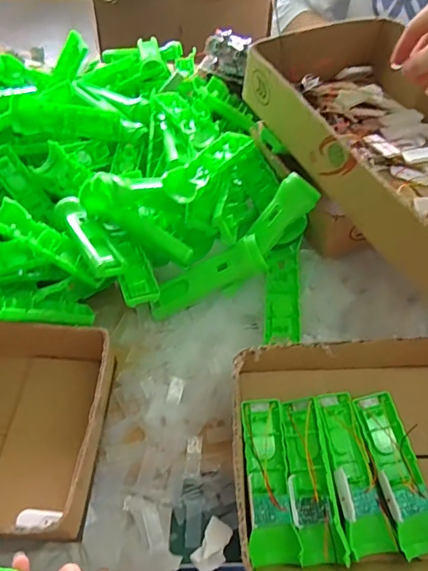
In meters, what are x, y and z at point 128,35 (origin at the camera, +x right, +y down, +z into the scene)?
(-0.255, -0.731, 1.381)

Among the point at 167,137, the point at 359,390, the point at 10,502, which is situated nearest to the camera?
the point at 10,502

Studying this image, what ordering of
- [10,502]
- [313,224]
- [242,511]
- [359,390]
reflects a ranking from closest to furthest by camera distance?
[242,511] → [10,502] → [359,390] → [313,224]

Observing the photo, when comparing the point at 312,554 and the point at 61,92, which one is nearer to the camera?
the point at 312,554

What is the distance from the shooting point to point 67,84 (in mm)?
729

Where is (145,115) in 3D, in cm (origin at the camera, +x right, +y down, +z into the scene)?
(-11.9, -28.7, 78.7)

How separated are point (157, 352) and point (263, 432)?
167mm

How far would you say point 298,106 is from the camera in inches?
19.17

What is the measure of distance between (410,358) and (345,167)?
0.21m

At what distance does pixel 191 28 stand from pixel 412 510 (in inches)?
55.28

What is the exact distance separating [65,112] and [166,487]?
557 mm

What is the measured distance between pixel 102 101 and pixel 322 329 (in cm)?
53.7

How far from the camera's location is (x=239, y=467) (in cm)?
38.7

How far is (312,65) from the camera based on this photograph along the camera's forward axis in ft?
1.96

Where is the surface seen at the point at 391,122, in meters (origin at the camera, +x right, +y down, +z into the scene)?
(0.236, -0.212, 0.608)

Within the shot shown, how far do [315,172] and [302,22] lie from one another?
74.1 centimetres

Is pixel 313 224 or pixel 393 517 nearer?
pixel 393 517

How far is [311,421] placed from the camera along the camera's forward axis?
1.432 feet

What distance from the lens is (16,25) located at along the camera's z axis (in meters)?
2.28

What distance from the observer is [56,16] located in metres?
2.31

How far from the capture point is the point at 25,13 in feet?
7.45

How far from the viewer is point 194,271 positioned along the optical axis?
539mm
